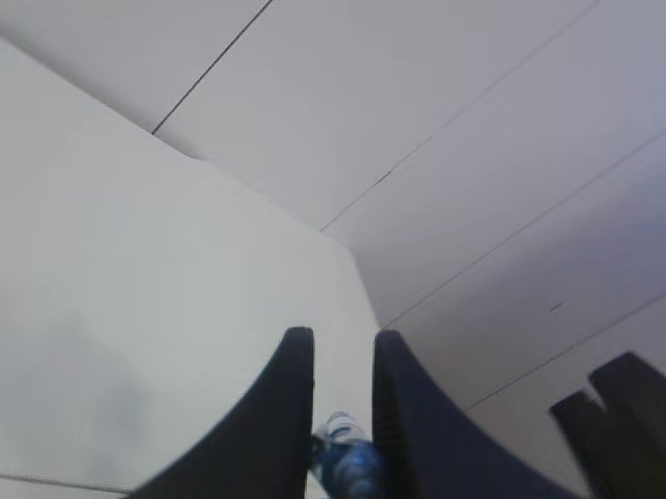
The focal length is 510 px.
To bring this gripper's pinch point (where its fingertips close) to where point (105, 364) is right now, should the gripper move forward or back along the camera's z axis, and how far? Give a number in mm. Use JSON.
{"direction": "forward", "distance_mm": 406}

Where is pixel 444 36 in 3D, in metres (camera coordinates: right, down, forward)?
(0.192, -0.338, 0.890)

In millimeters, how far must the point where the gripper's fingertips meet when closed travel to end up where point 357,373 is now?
754

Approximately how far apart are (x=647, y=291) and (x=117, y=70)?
5.188 feet

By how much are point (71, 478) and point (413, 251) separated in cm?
93.0

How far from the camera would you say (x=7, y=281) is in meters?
0.51

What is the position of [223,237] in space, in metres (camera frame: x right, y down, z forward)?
(-0.180, 0.008, 0.833)

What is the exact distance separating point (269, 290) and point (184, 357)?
23.7cm

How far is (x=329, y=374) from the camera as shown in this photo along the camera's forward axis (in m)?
0.79

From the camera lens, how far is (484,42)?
0.91 meters

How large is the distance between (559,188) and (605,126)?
0.17 m

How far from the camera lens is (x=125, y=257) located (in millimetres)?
644

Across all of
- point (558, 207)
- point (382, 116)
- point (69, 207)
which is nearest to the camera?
point (69, 207)

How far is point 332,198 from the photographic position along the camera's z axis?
108.1 cm

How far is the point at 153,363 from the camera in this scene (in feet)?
1.87

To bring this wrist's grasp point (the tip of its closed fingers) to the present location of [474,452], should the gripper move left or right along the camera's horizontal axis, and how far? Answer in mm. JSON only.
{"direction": "right", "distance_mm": 17}

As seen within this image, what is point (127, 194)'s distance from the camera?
730 mm

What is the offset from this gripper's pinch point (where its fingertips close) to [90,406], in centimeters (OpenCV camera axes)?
(-23.1, 13.2, 36.3)

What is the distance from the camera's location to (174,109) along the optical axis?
88.1 cm

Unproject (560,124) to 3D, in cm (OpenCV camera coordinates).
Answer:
(47.1, -22.5, 107.3)

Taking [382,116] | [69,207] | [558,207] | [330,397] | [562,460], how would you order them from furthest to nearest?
1. [562,460]
2. [558,207]
3. [382,116]
4. [330,397]
5. [69,207]

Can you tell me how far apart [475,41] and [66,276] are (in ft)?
2.46

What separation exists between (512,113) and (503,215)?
28.3 cm

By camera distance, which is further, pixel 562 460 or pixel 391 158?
pixel 562 460

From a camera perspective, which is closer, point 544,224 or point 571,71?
point 571,71

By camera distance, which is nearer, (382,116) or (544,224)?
(382,116)

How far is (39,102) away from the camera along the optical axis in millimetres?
724
